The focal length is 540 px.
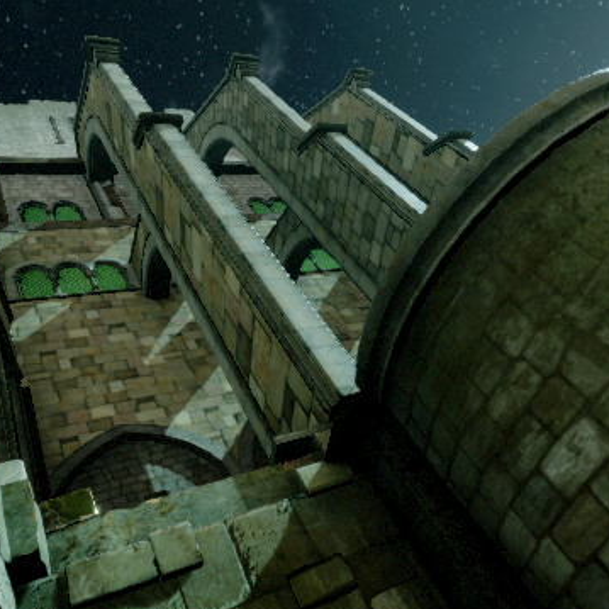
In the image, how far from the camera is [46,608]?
14.7 feet

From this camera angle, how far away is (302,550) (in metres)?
5.12

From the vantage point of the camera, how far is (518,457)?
418cm

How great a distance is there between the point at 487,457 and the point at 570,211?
221cm

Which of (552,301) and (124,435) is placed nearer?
(552,301)

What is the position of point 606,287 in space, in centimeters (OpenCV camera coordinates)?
(231, -14, 393)

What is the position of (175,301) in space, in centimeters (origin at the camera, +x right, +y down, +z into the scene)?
(-380, 3, 1752)

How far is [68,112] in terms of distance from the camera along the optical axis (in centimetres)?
3277

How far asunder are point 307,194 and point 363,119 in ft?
21.3

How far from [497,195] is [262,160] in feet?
47.9

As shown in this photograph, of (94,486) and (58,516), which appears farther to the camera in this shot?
(94,486)

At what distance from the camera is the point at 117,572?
470 centimetres

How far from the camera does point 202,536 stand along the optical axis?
5.16m

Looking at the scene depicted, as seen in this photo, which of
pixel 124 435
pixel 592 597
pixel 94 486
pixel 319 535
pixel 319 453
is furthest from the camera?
pixel 124 435

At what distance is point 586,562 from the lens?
3585 mm

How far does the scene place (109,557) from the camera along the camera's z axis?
4.82 metres

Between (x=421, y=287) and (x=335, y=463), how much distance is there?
227 centimetres

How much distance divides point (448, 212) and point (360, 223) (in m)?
8.66

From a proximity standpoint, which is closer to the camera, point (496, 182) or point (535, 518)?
point (535, 518)

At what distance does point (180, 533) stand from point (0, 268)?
1500 centimetres

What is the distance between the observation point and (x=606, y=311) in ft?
12.7

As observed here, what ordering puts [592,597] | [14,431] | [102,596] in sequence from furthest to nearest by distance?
[14,431] → [102,596] → [592,597]

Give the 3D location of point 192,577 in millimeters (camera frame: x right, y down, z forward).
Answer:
(-1011, 2485, 4802)
